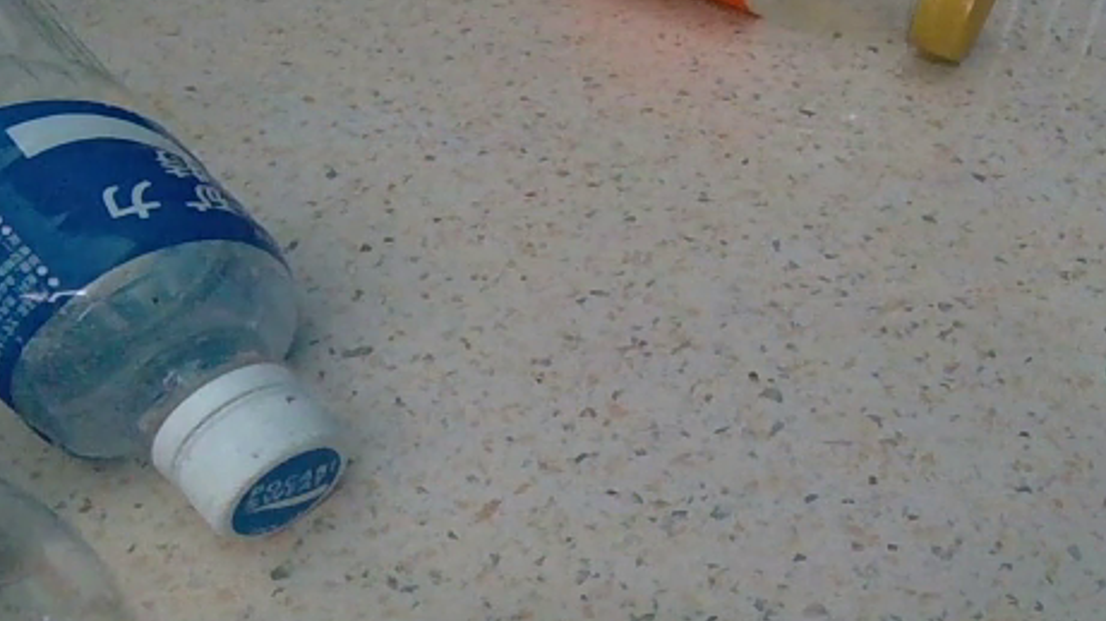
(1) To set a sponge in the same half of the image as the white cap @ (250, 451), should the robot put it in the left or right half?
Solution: left
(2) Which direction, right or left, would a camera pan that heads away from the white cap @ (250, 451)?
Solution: right
